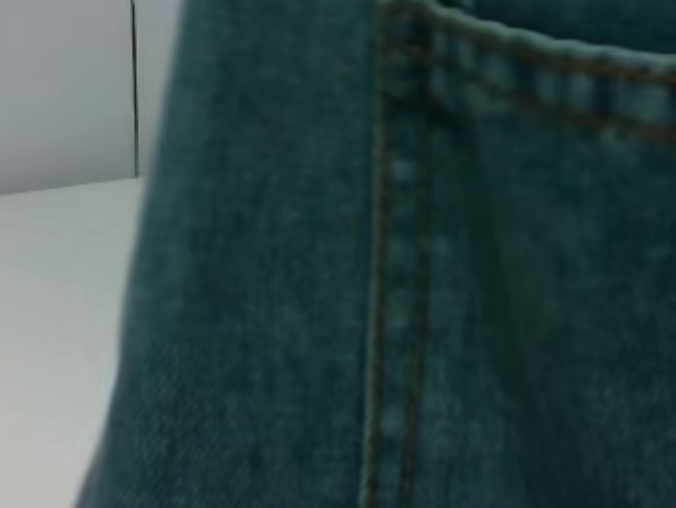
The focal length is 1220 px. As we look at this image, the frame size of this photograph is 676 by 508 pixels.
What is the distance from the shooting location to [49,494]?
46.5 centimetres

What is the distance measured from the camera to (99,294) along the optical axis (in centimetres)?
73.5

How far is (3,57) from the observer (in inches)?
41.31

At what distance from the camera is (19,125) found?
1.070m

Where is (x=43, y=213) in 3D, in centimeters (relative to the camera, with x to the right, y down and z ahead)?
(-23.4, -3.2, 96.7)

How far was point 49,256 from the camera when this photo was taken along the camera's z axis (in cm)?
83.2

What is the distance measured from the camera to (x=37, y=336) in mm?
655

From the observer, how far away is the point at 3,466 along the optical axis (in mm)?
490

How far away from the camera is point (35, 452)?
0.504 metres

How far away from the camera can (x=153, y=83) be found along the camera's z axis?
3.782 feet
